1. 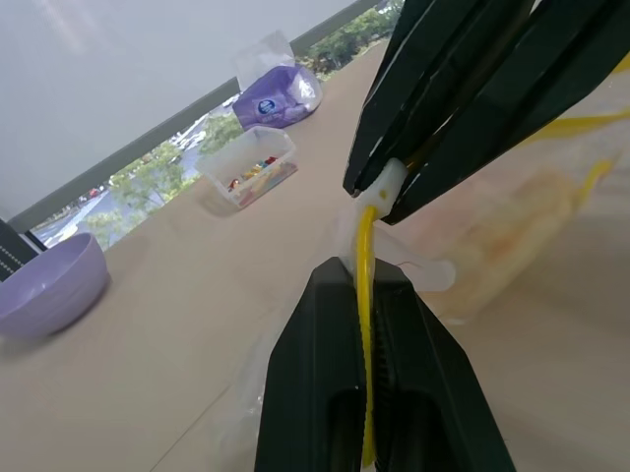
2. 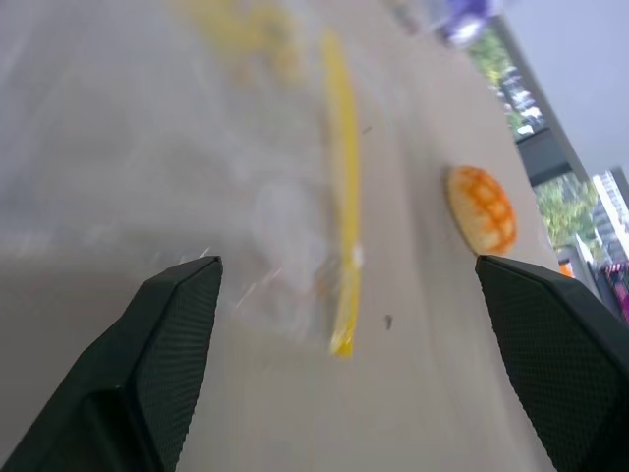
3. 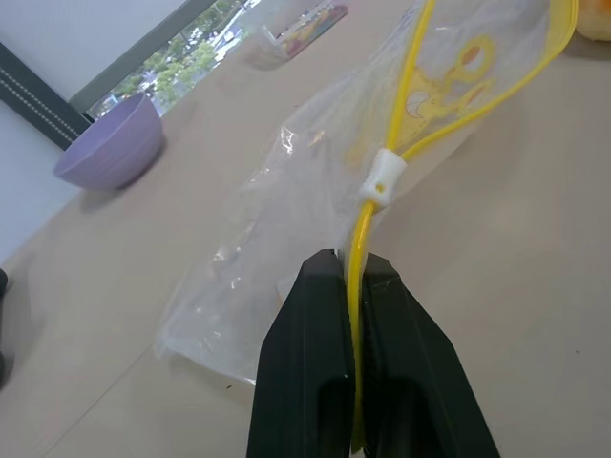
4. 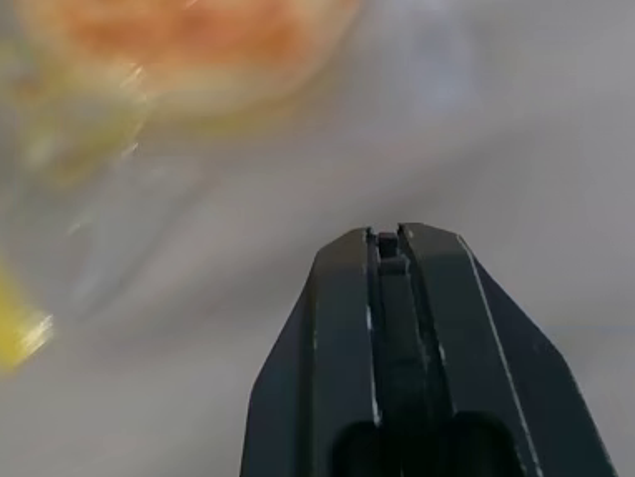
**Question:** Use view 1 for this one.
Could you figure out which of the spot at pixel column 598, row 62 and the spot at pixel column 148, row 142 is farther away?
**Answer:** the spot at pixel column 148, row 142

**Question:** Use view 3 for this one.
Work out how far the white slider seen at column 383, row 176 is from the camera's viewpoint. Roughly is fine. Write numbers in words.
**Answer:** eight centimetres

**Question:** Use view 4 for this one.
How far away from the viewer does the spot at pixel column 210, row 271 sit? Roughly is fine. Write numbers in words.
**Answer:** fifteen centimetres

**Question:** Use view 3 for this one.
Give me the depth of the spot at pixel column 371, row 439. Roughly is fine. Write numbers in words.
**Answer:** seven centimetres

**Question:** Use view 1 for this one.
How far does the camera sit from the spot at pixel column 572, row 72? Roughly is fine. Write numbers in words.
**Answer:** six centimetres

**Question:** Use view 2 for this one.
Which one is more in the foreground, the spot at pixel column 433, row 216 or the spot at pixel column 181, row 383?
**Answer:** the spot at pixel column 181, row 383

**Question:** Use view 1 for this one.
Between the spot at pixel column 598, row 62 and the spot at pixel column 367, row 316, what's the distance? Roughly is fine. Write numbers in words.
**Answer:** five centimetres

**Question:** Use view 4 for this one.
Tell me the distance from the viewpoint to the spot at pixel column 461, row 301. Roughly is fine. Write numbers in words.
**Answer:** seven centimetres

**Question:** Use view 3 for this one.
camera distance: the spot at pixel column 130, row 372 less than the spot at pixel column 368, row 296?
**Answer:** no

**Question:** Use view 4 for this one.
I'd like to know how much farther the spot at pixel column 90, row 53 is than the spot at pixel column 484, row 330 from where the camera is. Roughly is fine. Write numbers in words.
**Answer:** seven centimetres

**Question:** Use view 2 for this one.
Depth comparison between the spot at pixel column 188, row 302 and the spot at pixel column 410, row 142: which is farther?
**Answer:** the spot at pixel column 410, row 142

